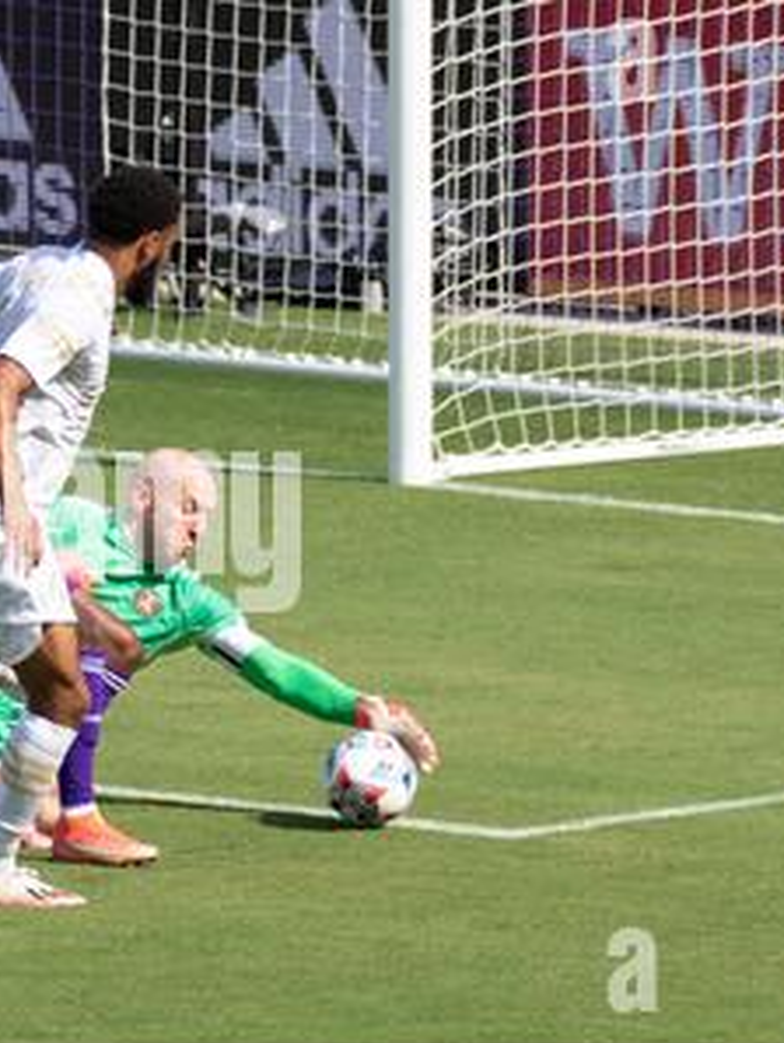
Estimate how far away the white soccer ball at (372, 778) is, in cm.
1317.6
